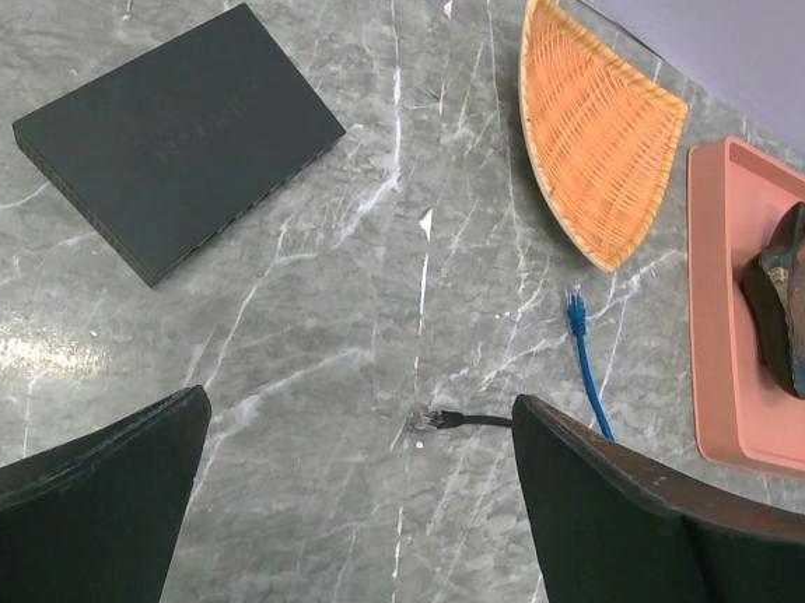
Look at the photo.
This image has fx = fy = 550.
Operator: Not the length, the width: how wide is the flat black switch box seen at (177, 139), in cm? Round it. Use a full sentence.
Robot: The estimated width of the flat black switch box seen at (177, 139) is 10 cm.
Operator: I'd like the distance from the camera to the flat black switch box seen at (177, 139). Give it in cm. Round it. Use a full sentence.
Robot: Seen from the camera, the flat black switch box seen at (177, 139) lies at a depth of 30 cm.
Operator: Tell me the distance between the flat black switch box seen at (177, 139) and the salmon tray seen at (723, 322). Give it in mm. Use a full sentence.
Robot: From the flat black switch box seen at (177, 139) to the salmon tray seen at (723, 322) it is 501 mm.
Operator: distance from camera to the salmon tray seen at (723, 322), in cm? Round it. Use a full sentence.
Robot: The range from the camera to the salmon tray seen at (723, 322) is 52 cm.
